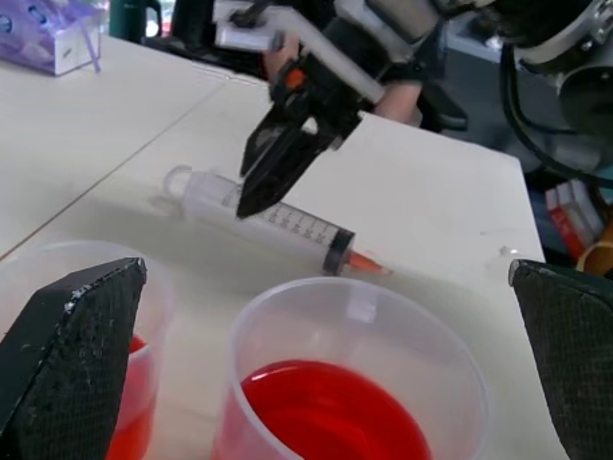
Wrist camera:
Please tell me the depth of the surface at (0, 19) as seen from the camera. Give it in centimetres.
55.7 centimetres.
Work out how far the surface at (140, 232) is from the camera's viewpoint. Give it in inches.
15.3 inches.
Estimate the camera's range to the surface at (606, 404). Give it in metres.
0.074 metres.
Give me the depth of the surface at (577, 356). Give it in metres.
0.082 metres.
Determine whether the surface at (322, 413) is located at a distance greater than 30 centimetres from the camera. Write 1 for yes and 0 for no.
0
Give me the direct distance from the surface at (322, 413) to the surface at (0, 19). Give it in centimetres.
56.2 centimetres.
